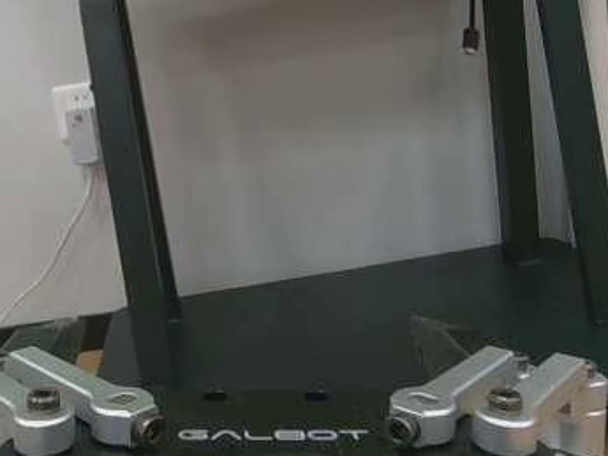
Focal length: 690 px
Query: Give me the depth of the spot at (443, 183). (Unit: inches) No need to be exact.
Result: About 44 in.
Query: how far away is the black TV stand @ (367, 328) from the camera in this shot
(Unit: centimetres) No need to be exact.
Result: 91 cm from the camera.
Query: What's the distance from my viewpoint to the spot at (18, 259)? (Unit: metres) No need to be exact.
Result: Its depth is about 1.08 m.
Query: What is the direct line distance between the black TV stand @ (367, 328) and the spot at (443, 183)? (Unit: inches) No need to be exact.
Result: Approximately 13 in.
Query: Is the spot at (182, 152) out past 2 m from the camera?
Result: No
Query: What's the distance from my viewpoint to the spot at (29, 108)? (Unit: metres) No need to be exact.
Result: The camera is 1.01 m from the spot at (29, 108).
